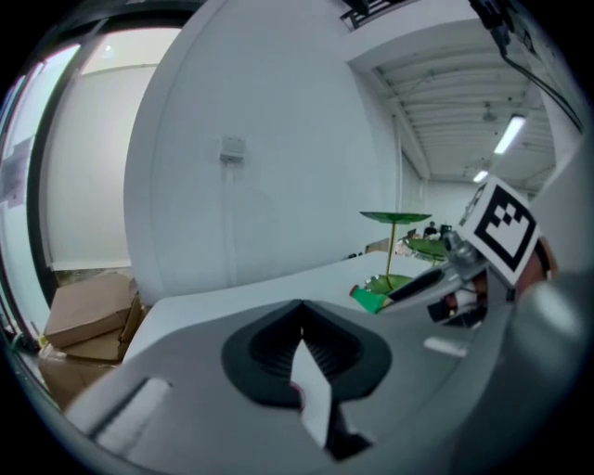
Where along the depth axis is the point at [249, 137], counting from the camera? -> 0.473 metres
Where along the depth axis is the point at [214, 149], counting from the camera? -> 0.411 metres
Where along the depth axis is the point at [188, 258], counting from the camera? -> 0.412 metres
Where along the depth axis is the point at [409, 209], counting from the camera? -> 2.859 metres
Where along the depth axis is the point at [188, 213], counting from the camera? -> 0.398 metres
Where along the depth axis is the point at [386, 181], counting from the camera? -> 1.296 metres
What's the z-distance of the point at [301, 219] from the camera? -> 0.682 metres
